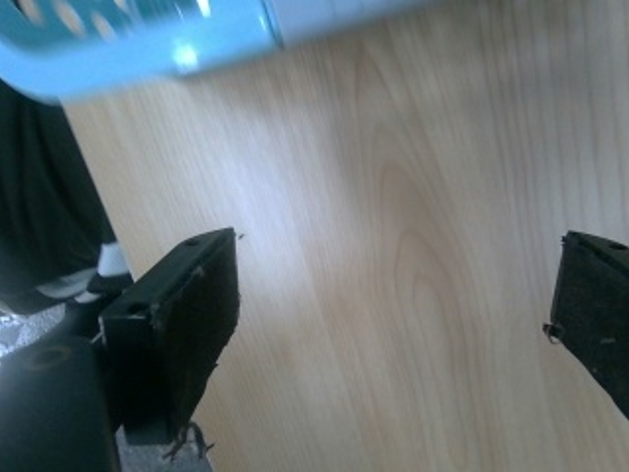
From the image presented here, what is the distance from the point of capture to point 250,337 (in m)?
0.202

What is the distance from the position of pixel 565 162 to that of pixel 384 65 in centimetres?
8.4

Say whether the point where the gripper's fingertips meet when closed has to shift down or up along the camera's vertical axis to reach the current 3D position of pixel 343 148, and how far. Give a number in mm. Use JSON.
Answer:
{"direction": "up", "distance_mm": 43}

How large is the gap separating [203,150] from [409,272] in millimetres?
103

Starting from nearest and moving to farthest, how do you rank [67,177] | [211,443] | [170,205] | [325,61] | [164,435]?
[164,435] < [325,61] < [170,205] < [211,443] < [67,177]

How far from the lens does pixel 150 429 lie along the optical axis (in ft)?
0.236

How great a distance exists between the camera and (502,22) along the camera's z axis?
0.520 feet

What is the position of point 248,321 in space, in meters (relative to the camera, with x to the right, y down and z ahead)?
(-0.030, 0.039, 0.200)

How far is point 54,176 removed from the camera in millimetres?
244

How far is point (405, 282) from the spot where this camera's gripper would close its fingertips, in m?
0.080

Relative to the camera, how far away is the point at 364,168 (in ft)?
0.583

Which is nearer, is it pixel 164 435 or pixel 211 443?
pixel 164 435

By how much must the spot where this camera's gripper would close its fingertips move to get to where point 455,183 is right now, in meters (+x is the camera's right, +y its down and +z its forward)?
(0.040, -0.028, 0.064)

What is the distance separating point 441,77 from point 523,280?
94 mm

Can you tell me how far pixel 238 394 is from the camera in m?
0.210

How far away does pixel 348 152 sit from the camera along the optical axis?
177mm

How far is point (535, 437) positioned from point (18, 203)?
11.81 inches

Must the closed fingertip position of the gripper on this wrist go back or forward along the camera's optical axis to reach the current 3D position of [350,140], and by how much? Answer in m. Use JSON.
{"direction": "forward", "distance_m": 0.065}

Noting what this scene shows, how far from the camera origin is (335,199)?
0.598 feet

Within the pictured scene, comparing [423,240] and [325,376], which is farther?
[325,376]

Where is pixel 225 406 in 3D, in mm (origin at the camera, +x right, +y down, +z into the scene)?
(-43, 83, 212)

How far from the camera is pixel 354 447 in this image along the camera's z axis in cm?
21.0

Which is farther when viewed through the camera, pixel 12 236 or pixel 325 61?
pixel 12 236

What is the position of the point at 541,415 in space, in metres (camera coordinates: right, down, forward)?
(0.109, 0.087, 0.196)

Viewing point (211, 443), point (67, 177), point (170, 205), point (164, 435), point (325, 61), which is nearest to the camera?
point (164, 435)

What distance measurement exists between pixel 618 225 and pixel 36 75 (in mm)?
207

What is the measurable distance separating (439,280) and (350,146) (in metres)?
0.070
